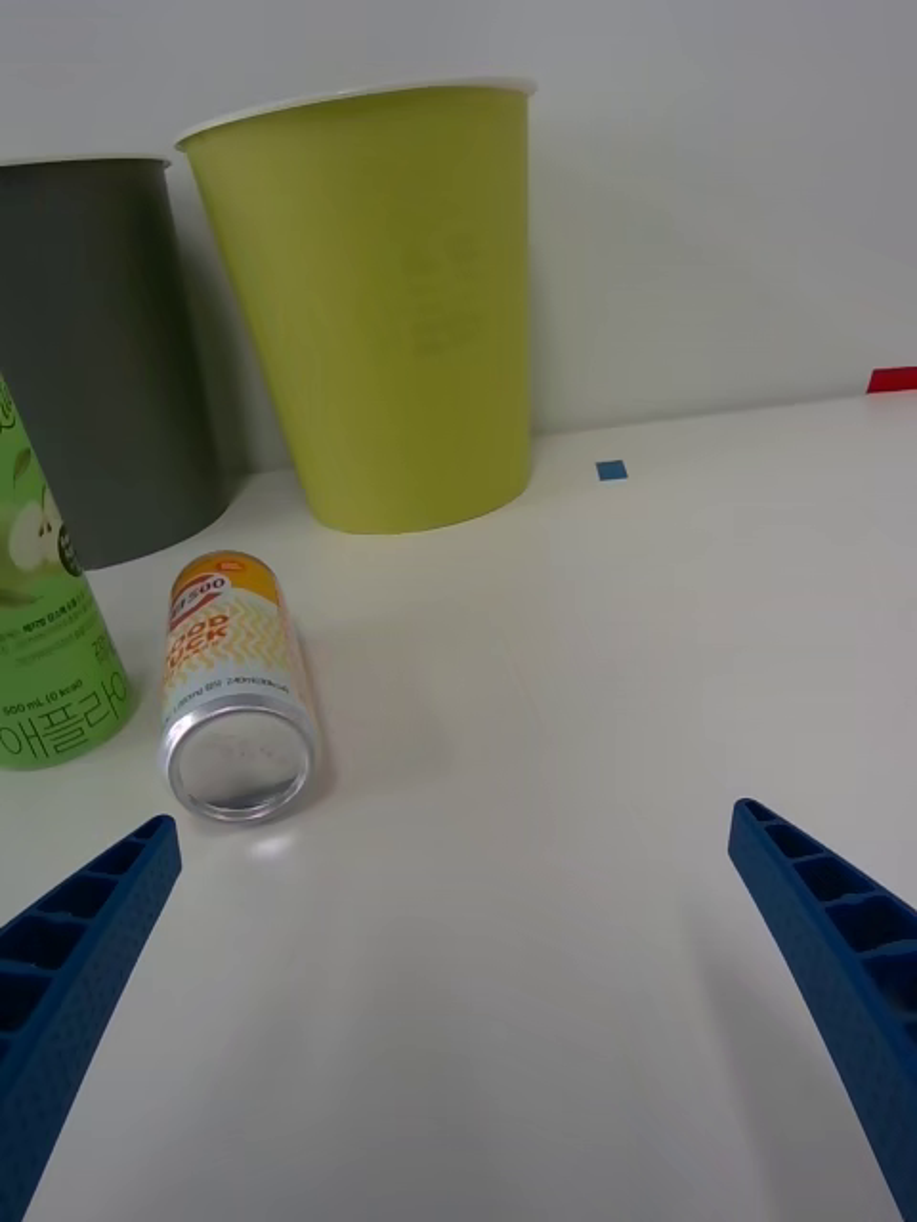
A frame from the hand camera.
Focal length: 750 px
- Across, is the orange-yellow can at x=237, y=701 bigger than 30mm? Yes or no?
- Yes
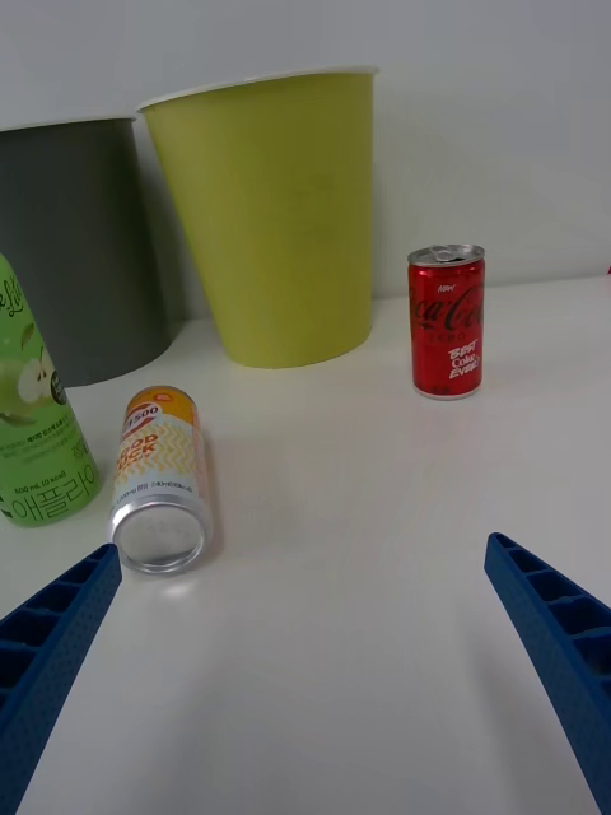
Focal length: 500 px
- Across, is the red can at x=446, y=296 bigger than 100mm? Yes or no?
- No
